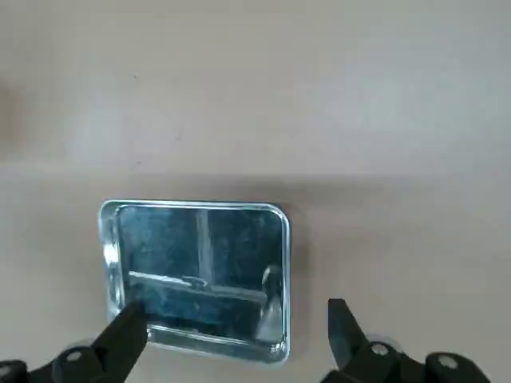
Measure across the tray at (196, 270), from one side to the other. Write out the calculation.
Physical size ≈ 20.5 cm
Opposite edges: (192, 350), (196, 201)
Apparent size = √((196 - 192)² + (350 - 201)²) = 149 px
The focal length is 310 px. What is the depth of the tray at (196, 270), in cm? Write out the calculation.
Depth = focal length · physical size / apparent size = 310 · 20.5 / 149 = 42.7 cm
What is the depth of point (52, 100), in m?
0.448
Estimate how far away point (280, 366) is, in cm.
40.8
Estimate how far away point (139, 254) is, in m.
0.436
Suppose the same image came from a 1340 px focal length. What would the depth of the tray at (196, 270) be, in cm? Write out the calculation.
Depth = focal length · physical size / apparent size = 1340 · 20.5 / 149 = 184.4 cm
